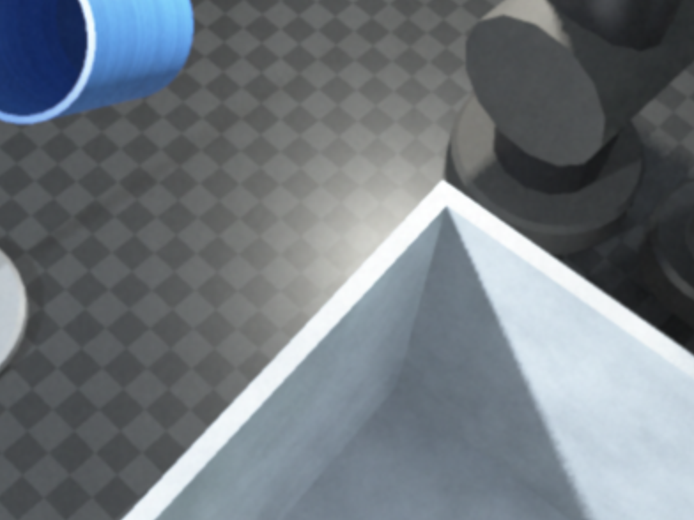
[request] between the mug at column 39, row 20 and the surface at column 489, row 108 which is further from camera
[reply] The surface at column 489, row 108, it's more distant.
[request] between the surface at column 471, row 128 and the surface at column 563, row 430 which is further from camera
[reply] The surface at column 471, row 128, it's more distant.
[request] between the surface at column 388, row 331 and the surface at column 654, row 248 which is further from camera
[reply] The surface at column 654, row 248, it's more distant.
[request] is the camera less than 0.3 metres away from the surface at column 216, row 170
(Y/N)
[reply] N
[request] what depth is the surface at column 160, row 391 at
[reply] Roughly 0.702 metres.
